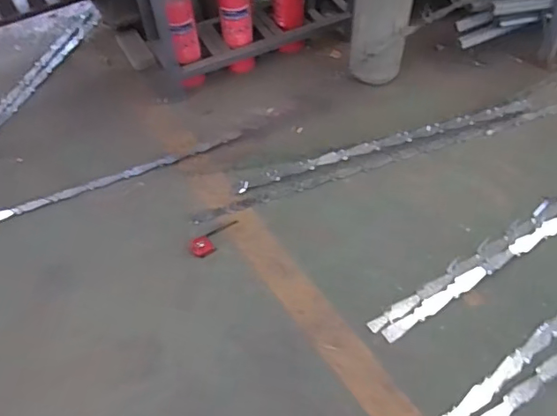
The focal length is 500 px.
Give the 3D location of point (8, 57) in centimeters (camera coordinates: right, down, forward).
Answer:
(-112.7, -62.8, 208.2)

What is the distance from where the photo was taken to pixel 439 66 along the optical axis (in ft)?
6.25

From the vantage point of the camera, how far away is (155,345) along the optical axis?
1.39m

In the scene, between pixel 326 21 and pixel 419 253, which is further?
pixel 326 21

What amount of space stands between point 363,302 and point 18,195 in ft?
4.04

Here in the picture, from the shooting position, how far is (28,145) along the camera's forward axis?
183.2cm

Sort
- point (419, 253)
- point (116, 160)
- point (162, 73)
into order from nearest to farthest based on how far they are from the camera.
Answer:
point (419, 253) < point (116, 160) < point (162, 73)

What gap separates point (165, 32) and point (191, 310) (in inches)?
38.70

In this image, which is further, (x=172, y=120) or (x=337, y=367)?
(x=172, y=120)

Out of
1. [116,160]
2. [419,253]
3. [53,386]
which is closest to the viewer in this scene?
[53,386]

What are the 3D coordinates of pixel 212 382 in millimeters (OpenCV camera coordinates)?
(-180, 477, 1348)

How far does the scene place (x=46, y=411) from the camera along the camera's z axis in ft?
4.24

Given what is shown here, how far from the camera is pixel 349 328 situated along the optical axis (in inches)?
55.24

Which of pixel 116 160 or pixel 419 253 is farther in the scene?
pixel 116 160

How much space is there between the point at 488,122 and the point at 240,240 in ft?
3.26

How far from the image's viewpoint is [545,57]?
6.185ft

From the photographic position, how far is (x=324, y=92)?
1875 millimetres

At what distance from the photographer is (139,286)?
1.45 meters

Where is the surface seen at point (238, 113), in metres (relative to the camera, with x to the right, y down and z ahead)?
(-0.151, -0.360, 1.882)

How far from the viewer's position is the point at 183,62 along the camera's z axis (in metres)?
1.84

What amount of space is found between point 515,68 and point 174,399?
5.592 feet

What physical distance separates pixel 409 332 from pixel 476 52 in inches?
46.84

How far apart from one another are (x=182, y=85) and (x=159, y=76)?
9.5 centimetres
